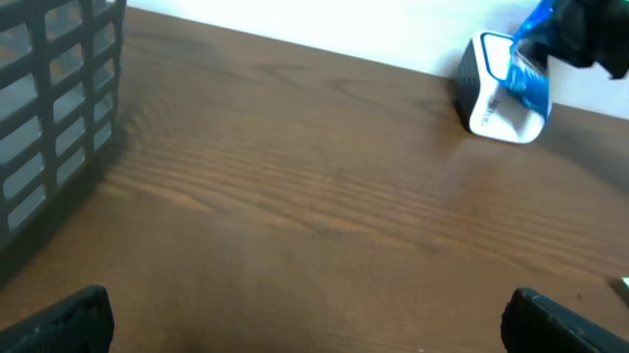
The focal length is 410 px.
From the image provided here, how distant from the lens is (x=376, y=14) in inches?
21.73

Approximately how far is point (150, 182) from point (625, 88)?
66.0 cm

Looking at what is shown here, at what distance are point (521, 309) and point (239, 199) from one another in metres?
0.256

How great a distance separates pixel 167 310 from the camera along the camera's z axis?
0.242 m

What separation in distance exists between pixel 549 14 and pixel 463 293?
0.938ft

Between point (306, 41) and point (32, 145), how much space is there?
44.6cm

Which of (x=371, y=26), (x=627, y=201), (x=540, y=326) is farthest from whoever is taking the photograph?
(x=371, y=26)

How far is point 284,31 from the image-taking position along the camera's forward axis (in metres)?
0.574

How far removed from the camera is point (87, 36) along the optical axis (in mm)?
208

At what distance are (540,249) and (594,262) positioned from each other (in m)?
0.049

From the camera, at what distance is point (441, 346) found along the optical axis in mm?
266

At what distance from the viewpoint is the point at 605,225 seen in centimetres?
40.7

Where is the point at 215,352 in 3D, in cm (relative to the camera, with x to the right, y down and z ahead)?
(-5.5, 9.8, 23.0)

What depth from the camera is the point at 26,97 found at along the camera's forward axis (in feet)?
0.590

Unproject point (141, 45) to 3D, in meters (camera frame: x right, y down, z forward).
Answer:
(-0.206, -0.157, 0.480)

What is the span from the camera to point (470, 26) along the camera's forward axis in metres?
0.556

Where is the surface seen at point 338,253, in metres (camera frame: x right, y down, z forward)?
(0.017, 0.056, 0.305)

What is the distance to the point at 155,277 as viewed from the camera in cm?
25.6

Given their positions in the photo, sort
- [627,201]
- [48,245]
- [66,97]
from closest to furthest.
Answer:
[66,97] < [48,245] < [627,201]

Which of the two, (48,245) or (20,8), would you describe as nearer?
(20,8)

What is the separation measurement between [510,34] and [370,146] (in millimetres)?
299

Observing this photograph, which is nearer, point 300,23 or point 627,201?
point 627,201

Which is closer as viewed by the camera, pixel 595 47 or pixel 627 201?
pixel 595 47
